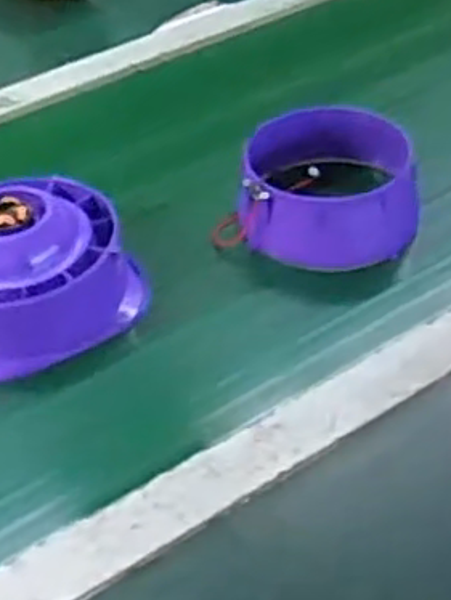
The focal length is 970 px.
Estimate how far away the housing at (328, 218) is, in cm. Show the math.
Opposite edges: (237, 201), (420, 201)
Physical size ≈ 12.5 cm
Size in pixels = 420 - 237 = 183 px
Depth = focal length * physical size / size in pixels = 970 * 12.5 / 183 = 66.3 cm
